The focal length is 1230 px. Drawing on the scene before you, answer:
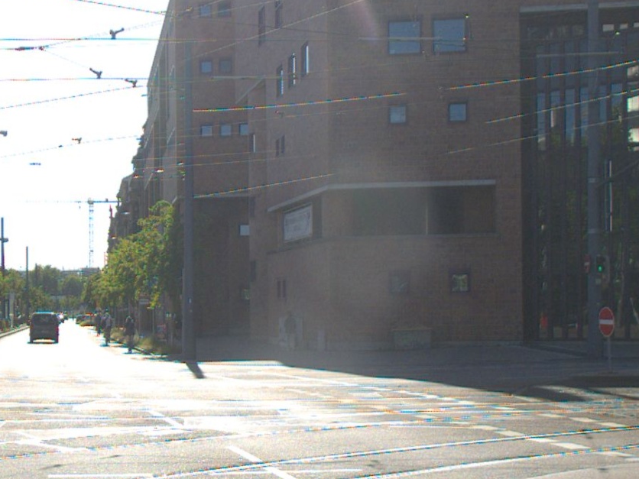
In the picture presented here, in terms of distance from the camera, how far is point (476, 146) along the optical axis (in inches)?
2028

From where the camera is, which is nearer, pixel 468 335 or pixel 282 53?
pixel 468 335

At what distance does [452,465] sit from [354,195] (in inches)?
1663

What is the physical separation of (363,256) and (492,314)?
566cm

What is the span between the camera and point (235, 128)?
77.1 meters

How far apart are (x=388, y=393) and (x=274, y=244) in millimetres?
42563

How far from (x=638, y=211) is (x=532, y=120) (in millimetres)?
5587

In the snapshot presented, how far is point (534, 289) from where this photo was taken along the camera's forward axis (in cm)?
5147

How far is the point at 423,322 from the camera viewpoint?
5125cm

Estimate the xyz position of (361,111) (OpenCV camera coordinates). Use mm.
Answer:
(1689, -4992, 51812)

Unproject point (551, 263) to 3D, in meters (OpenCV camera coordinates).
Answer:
(9.26, 0.96, 51.27)

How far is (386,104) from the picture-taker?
51773 mm

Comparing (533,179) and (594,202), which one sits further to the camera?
(533,179)

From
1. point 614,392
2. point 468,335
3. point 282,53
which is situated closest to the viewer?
point 614,392

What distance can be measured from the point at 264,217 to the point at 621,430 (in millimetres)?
50778

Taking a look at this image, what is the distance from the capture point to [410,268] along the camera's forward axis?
5143 cm

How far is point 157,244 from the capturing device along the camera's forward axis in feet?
184

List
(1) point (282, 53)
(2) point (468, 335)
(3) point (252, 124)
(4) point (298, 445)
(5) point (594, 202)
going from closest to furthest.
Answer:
(4) point (298, 445)
(5) point (594, 202)
(2) point (468, 335)
(1) point (282, 53)
(3) point (252, 124)

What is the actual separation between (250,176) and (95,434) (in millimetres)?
51718

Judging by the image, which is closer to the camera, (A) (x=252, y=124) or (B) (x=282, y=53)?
(B) (x=282, y=53)

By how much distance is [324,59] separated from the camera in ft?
172

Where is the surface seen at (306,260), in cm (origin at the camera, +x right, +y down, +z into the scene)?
(-58, 91, 5546)

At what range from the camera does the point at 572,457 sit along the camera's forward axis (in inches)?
524
